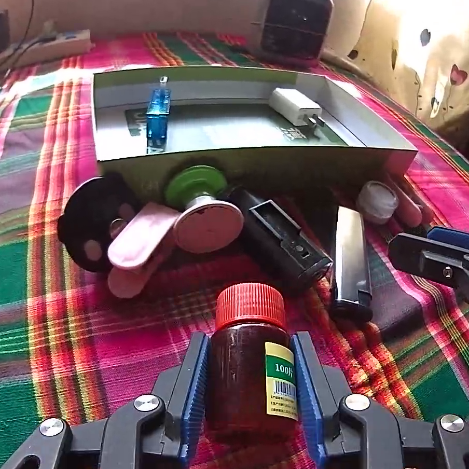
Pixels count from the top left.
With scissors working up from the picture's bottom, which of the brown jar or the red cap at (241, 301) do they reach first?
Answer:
the brown jar
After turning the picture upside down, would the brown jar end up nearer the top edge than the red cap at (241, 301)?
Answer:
yes
